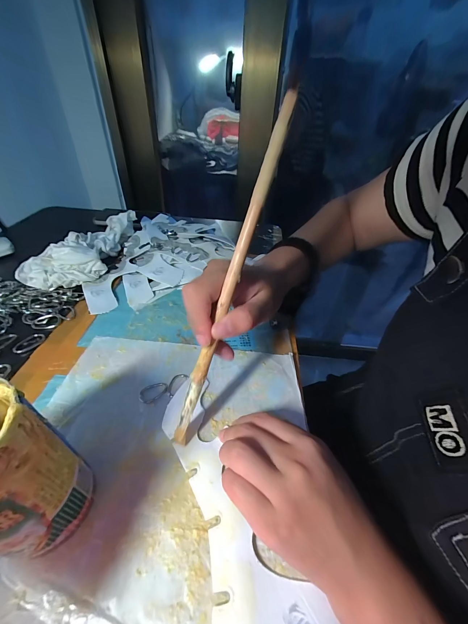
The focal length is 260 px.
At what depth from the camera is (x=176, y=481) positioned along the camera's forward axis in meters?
0.212

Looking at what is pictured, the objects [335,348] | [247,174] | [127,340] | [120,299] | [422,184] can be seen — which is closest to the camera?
[422,184]

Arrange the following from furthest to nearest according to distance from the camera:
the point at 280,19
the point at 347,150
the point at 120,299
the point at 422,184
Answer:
the point at 347,150 → the point at 280,19 → the point at 120,299 → the point at 422,184

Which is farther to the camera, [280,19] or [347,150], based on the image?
[347,150]

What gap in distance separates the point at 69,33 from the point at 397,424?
3.258ft

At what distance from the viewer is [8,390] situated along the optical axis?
0.454ft

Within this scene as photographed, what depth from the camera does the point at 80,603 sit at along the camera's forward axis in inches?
6.29

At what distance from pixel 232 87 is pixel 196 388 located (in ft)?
2.211

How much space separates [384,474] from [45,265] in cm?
47.5

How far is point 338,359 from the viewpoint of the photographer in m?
1.197

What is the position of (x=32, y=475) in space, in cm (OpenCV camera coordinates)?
(-10.8, 8.8, 13.8)

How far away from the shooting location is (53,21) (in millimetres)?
595

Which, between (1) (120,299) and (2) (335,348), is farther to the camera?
(2) (335,348)

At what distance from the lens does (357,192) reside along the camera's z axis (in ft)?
1.101

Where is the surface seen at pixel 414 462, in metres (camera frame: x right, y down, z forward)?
(0.127, 0.106, 0.180)

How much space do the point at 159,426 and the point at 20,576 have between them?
12.0 centimetres

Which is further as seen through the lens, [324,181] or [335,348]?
[324,181]

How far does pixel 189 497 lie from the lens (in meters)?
0.203

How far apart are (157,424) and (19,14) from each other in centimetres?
95.5

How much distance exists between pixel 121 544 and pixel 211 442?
3.61 inches

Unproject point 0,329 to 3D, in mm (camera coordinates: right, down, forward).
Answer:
(-289, 22, 318)

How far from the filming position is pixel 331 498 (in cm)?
15.9

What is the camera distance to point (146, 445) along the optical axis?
230 mm
